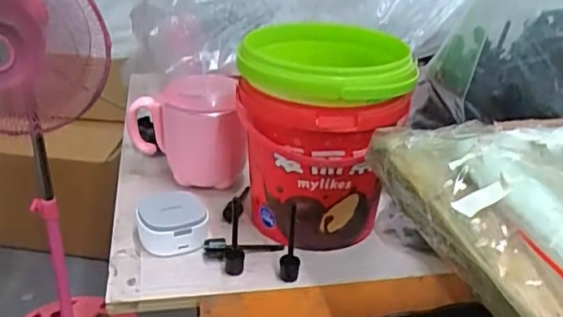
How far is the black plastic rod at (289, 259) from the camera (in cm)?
43.6
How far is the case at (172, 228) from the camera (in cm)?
47.6
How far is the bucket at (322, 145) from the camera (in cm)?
47.9
